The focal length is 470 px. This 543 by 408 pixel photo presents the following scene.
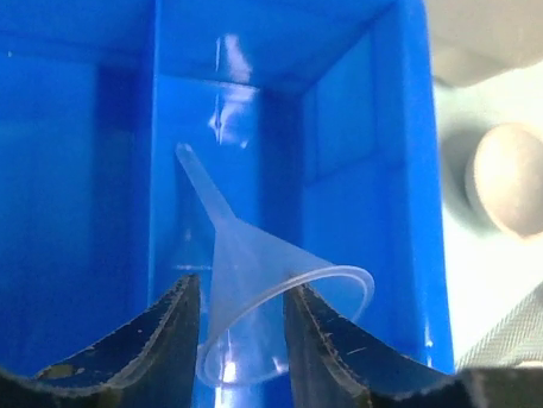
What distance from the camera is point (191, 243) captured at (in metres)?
0.203

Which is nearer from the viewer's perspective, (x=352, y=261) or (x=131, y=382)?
(x=131, y=382)

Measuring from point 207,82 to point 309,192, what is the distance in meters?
0.070

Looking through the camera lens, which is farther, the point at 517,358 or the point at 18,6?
the point at 517,358

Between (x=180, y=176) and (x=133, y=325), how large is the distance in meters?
0.116

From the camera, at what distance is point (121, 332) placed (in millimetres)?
95

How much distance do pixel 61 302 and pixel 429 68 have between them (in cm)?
16.5

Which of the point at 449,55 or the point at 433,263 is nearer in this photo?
the point at 433,263

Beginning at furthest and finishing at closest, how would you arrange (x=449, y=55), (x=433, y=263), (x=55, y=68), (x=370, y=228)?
(x=449, y=55), (x=55, y=68), (x=370, y=228), (x=433, y=263)

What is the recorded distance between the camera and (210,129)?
0.218 meters

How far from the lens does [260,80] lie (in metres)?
0.220

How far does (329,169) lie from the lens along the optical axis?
0.205m

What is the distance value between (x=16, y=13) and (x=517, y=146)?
0.862ft

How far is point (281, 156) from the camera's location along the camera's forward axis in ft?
0.750

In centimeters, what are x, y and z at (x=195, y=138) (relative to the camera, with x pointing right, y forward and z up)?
(-3.5, 21.5, 3.0)

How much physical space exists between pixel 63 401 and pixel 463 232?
0.258m

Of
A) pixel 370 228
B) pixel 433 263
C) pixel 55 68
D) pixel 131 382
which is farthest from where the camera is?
pixel 55 68

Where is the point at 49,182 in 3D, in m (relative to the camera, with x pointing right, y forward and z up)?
(-0.092, 0.188, 0.009)

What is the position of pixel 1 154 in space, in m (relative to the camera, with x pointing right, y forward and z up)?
(-0.110, 0.183, 0.020)

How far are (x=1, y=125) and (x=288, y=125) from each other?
0.128 m

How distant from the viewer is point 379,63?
0.177 metres

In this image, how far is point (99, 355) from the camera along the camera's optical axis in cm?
8.1

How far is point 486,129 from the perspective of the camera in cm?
28.9
